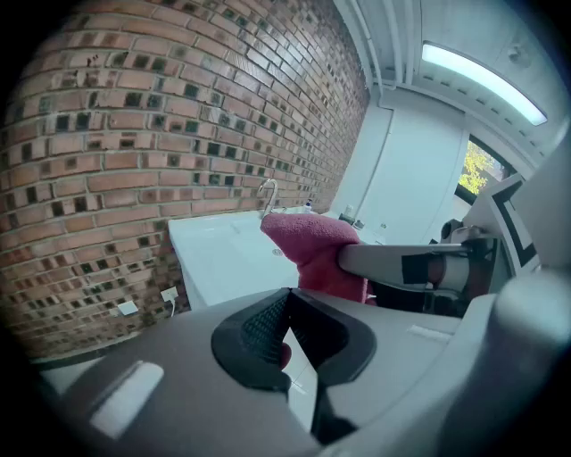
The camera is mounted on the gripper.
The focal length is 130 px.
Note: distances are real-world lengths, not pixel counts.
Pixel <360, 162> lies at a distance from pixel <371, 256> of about 1.902 m.
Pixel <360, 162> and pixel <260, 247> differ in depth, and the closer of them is pixel <260, 247>.
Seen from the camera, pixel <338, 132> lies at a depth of 1.044 m.
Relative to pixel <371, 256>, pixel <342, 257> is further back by 0.024 m.
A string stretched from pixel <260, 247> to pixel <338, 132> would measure 1.213 m.
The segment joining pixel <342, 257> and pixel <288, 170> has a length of 0.805 m.
